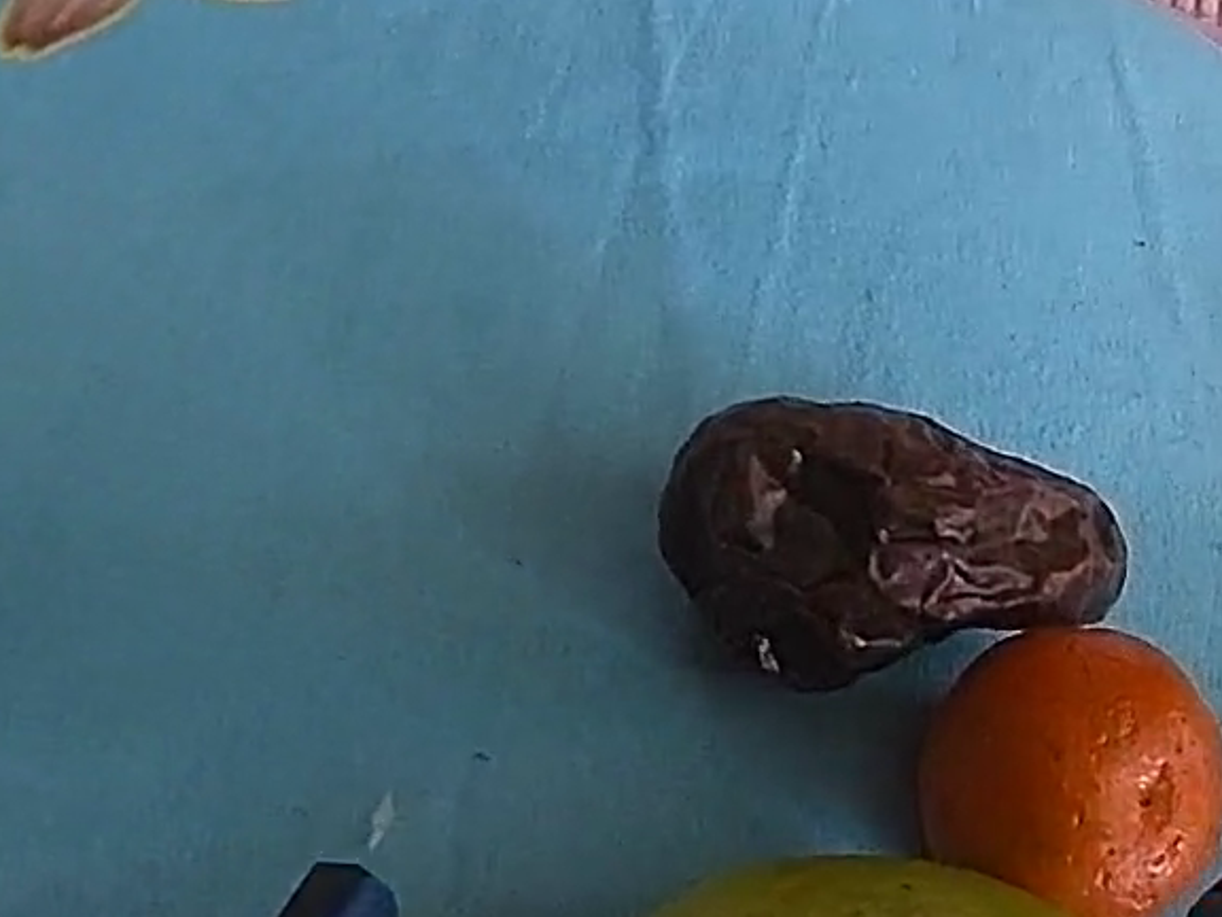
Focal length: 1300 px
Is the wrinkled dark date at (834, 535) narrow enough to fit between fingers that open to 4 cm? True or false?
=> true
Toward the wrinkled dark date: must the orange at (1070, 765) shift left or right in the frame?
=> left
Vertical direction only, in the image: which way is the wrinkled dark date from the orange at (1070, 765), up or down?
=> up
